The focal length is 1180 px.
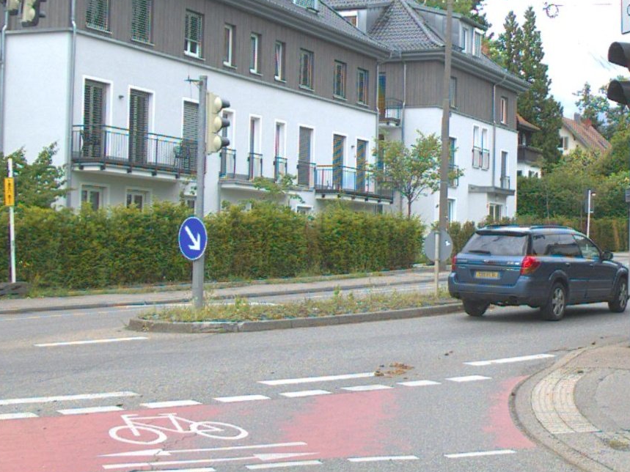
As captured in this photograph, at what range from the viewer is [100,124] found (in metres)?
37.9

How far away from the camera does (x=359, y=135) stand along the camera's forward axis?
52441 millimetres

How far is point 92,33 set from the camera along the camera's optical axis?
37.1 metres

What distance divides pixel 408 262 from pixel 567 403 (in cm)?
2949

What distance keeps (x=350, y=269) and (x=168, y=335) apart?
20.6 m

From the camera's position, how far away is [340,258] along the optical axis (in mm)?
36617

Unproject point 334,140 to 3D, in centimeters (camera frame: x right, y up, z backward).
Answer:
(87, 390, -5077)

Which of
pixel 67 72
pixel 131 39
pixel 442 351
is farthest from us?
pixel 131 39

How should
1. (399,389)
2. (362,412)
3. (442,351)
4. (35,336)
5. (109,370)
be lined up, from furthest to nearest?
(35,336) → (442,351) → (109,370) → (399,389) → (362,412)

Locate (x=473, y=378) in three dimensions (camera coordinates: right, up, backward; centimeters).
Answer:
(165, -142, -1227)

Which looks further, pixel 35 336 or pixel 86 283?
pixel 86 283

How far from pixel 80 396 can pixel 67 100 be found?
26.4 m

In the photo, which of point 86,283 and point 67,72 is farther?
point 67,72

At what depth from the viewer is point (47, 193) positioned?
33.3 metres

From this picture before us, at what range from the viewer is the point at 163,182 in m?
40.2

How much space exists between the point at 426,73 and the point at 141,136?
22.5 metres

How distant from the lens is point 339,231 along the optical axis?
120 ft

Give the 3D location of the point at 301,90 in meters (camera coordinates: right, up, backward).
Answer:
(-0.54, 5.58, -48.09)

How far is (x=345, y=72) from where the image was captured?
51.6 metres

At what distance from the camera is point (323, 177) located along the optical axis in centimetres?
4957

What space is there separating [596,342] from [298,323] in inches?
179

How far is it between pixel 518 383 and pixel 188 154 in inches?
1202

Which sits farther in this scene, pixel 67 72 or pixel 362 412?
pixel 67 72
